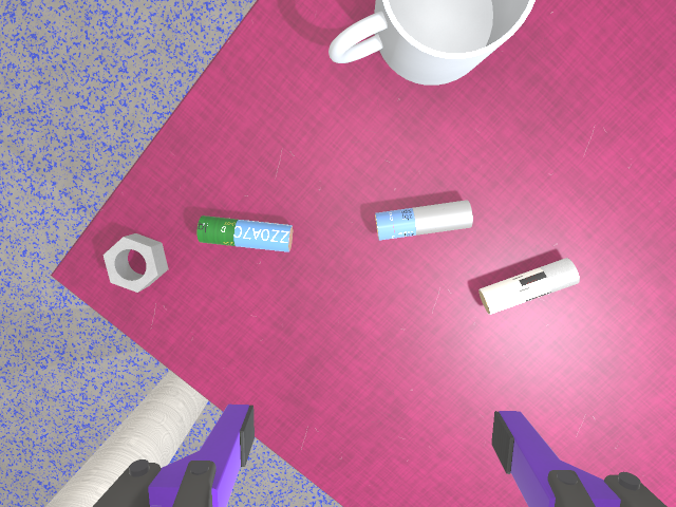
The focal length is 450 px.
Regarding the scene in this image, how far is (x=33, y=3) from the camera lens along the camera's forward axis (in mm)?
1086

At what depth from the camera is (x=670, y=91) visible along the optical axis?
12.86 inches

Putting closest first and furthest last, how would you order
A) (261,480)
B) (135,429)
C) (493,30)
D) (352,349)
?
(493,30)
(352,349)
(135,429)
(261,480)

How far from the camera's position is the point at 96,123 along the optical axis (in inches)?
44.63

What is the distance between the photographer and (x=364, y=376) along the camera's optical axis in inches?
14.86

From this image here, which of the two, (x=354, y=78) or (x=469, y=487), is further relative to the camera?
(x=469, y=487)

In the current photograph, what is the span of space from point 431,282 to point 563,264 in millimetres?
98

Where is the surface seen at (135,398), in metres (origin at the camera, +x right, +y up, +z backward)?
(-0.573, -0.411, -1.273)

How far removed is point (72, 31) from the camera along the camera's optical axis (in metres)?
1.095

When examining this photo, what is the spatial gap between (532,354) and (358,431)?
16.0 cm

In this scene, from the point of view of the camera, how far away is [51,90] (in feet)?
3.684

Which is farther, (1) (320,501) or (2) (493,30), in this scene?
(1) (320,501)

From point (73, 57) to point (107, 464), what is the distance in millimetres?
998

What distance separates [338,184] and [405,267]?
0.085 metres

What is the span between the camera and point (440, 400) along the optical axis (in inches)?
14.92

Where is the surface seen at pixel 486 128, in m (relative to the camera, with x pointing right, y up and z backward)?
(0.111, 0.094, -0.336)

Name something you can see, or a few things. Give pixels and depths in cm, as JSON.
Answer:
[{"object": "mug", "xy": [433, 32], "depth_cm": 32.2}, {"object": "battery", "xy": [424, 220], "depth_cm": 33.0}, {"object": "nut", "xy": [123, 266], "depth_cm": 35.8}]

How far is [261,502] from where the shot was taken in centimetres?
132.0
